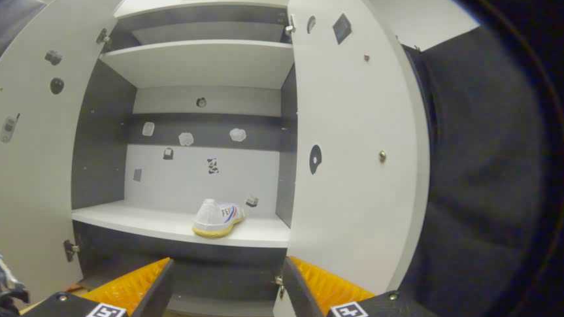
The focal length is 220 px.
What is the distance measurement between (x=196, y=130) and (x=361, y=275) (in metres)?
0.62

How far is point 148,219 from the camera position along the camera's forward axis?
38.3cm

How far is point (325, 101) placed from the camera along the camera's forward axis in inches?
10.15

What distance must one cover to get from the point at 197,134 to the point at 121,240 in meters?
0.48

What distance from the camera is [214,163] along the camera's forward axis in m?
0.62

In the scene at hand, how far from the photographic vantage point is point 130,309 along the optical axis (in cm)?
5.3

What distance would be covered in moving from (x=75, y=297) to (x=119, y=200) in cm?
65.2

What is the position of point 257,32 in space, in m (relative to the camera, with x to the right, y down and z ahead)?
(-0.049, -0.472, 0.576)

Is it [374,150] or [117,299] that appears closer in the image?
[117,299]

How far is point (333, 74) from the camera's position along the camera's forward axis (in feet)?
0.75

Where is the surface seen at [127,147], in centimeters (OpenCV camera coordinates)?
(-50.6, -5.4, 55.8)

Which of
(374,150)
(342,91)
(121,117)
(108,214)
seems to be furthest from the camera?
(121,117)

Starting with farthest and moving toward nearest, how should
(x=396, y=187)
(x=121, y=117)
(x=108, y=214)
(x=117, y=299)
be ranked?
1. (x=121, y=117)
2. (x=108, y=214)
3. (x=396, y=187)
4. (x=117, y=299)

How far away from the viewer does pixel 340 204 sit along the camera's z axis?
0.20m

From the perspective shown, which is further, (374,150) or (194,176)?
(194,176)

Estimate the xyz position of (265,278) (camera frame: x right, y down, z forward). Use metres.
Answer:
(-0.026, 0.375, 0.496)

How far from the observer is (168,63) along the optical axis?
0.47m

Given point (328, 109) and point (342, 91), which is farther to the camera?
point (328, 109)

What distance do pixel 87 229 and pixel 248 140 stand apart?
553 millimetres

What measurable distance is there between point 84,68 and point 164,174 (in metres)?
0.45

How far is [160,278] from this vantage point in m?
0.09

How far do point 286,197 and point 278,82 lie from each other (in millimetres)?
405

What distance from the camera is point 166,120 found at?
603mm
